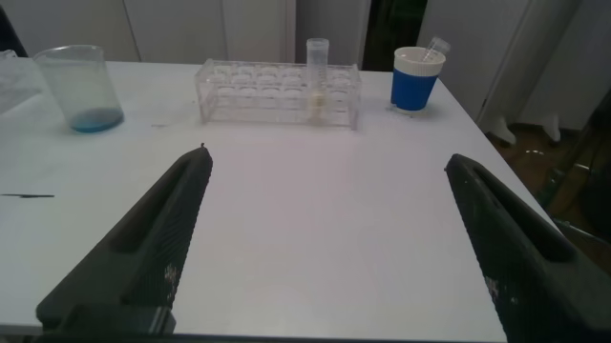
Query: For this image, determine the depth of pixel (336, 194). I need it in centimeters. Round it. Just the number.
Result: 36
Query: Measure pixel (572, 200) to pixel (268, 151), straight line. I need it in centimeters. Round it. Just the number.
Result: 161
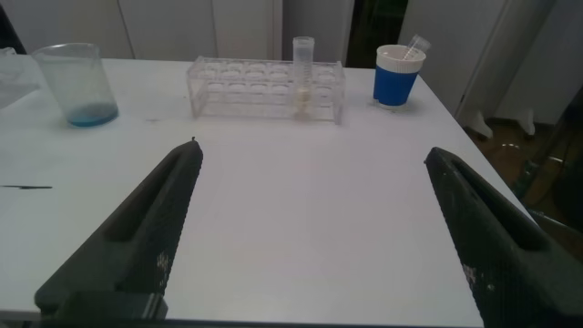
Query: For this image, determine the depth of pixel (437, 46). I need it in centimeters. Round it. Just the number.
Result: 144
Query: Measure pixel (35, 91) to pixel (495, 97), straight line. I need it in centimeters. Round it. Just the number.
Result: 204
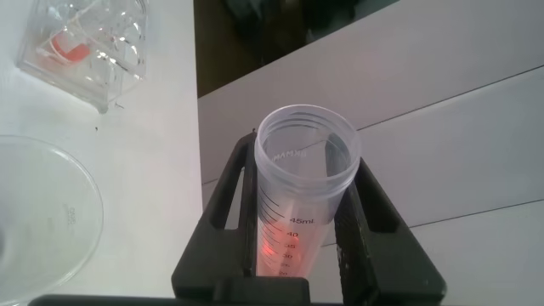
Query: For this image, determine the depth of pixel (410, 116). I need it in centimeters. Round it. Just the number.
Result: 100
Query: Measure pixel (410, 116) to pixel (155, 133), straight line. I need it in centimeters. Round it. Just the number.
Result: 93
